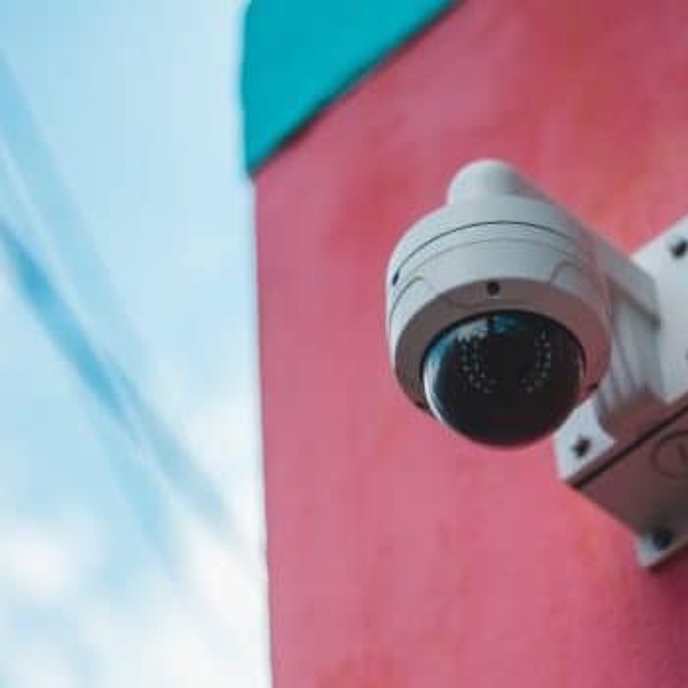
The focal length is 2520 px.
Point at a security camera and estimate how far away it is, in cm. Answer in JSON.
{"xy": [602, 352], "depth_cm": 129.7}
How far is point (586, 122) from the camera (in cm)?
179.4
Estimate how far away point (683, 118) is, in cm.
169.5
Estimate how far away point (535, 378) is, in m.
1.27
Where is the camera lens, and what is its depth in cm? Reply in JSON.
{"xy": [504, 376], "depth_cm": 126.8}
